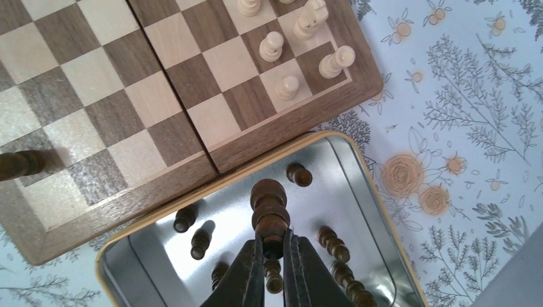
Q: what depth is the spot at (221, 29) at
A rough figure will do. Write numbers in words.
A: nineteen centimetres
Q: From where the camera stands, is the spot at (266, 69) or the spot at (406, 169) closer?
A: the spot at (266, 69)
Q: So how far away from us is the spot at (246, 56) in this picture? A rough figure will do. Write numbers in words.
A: twenty centimetres
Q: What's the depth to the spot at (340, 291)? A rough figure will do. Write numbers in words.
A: six centimetres
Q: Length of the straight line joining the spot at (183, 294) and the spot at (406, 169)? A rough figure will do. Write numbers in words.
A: twenty-two centimetres
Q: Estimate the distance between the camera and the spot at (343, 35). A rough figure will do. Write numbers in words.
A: twenty-one centimetres
